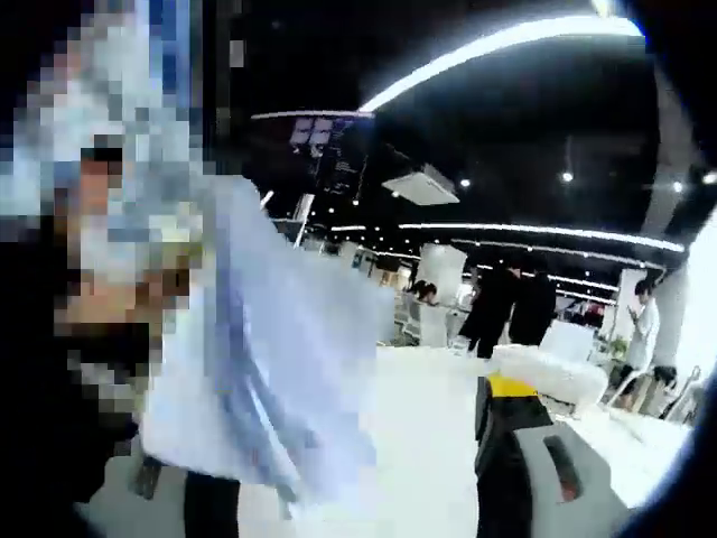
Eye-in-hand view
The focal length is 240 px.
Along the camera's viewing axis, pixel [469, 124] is 6.7 ft out.
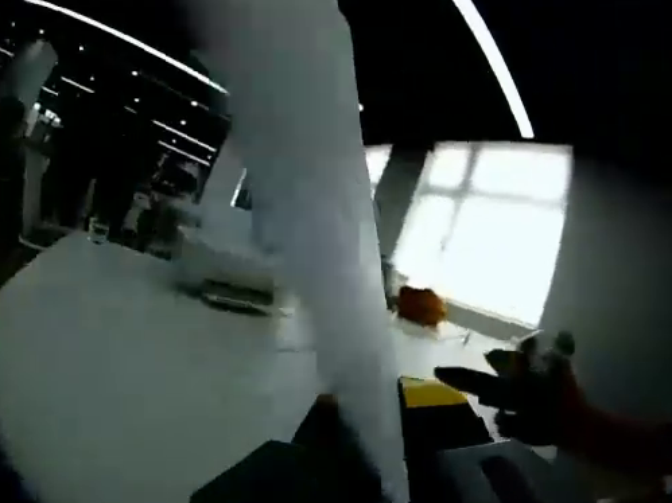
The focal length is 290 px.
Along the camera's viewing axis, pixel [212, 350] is 1.5 ft out.
